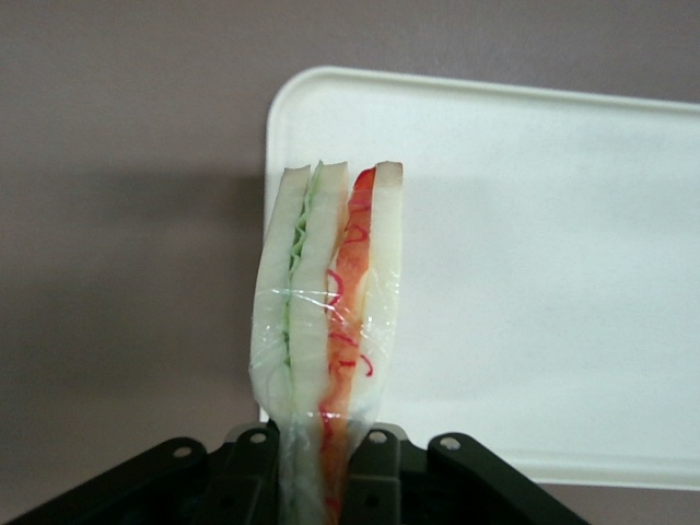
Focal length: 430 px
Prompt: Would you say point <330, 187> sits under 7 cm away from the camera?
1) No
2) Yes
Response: 1) No

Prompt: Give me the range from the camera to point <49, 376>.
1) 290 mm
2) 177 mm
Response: 1) 290 mm

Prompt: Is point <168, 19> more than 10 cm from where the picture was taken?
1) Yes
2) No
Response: 1) Yes

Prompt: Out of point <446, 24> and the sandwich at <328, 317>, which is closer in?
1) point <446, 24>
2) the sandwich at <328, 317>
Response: 2) the sandwich at <328, 317>

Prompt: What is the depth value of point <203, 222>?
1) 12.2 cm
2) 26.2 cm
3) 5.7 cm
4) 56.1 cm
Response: 2) 26.2 cm

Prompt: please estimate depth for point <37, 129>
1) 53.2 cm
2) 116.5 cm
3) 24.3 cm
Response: 3) 24.3 cm

